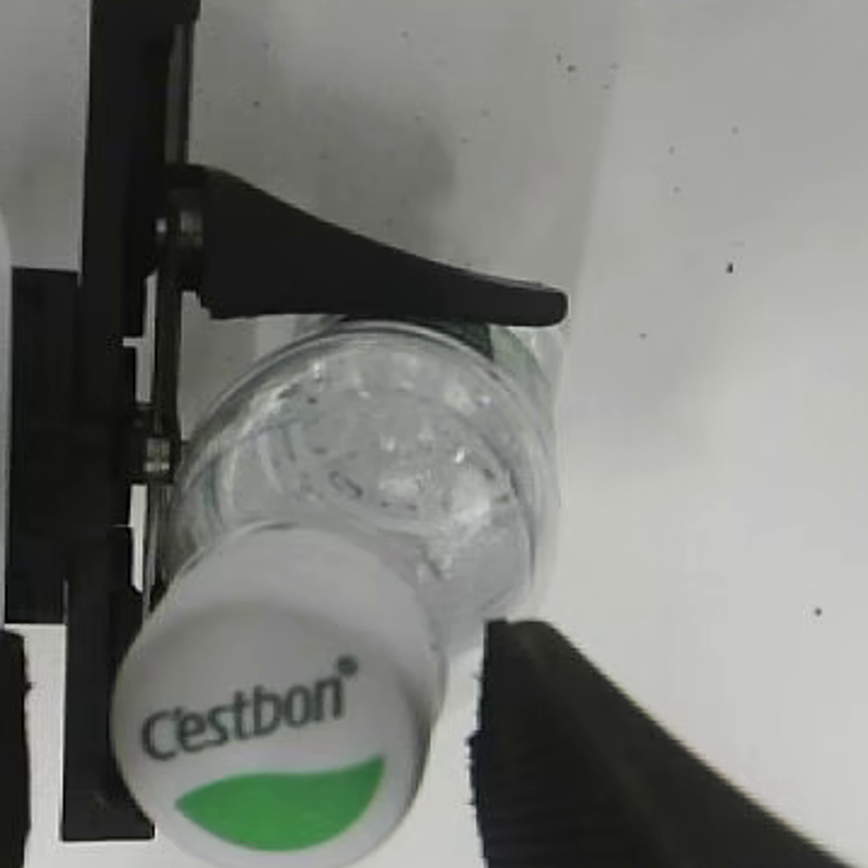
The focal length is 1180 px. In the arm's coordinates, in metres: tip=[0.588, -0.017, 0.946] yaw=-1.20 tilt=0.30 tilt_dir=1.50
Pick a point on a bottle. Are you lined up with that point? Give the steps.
Bottle: at (383, 472)
Where the gripper would land: (256, 710)
Gap right in the picture ≈ 0.006 m
Gap up in the picture ≈ 0.010 m
Picture right, in the arm's axes = (cos(yaw), sin(yaw)) = (cos(-1.20), sin(-1.20)) = (0.362, -0.932)
Picture up, in the arm's axes = (-sin(yaw), cos(yaw)) = (0.932, 0.362)
Move = gap right * picture right + gap up * picture up = 0.006 * (0.362, -0.932) + 0.010 * (0.932, 0.362) = (0.011, -0.002) m
Target = tip + move = (0.588, -0.017) + (0.011, -0.002) = (0.599, -0.019) m
Length of the move = sqrt(0.011^2 + (-0.002)^2) = 0.011 m
Lined up (within 0.02 m)? 0.011 < 0.02, so yes
